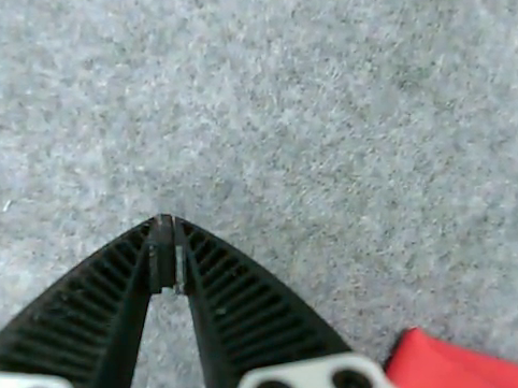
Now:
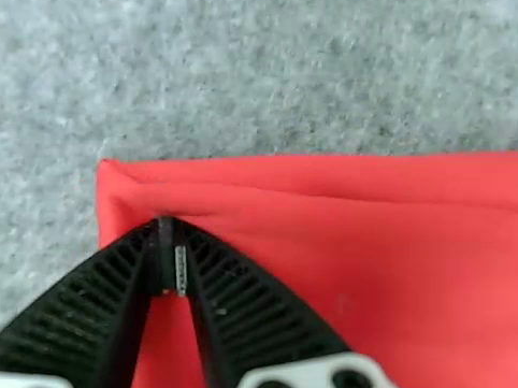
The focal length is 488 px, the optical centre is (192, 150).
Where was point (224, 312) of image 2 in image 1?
on the gripper
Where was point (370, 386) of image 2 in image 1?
on the gripper
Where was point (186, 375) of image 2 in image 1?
out of view
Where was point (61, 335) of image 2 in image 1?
on the gripper
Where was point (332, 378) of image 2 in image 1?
on the gripper
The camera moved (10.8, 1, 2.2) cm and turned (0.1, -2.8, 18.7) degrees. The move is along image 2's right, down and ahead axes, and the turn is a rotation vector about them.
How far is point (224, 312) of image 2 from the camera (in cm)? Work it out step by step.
In image 1: it moves with the camera, so can't triangulate
Depth: about 9.2 cm
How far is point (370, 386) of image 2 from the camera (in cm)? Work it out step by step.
In image 1: it moves with the camera, so can't triangulate
Depth: about 7.5 cm
